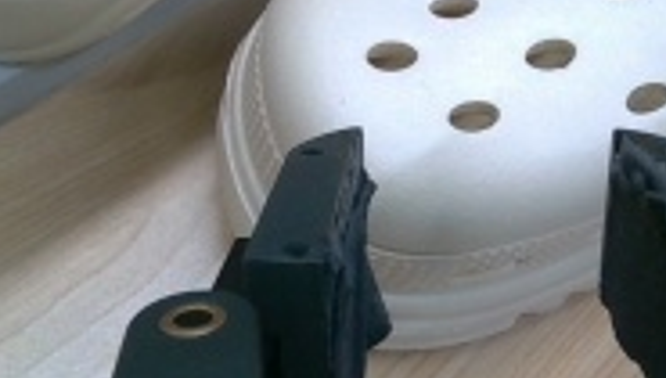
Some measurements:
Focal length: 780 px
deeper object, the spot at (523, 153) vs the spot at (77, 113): spot at (77, 113)
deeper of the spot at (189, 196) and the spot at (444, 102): spot at (189, 196)
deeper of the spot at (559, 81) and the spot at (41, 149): spot at (41, 149)
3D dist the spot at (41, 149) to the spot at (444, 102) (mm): 110
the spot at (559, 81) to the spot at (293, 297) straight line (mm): 89
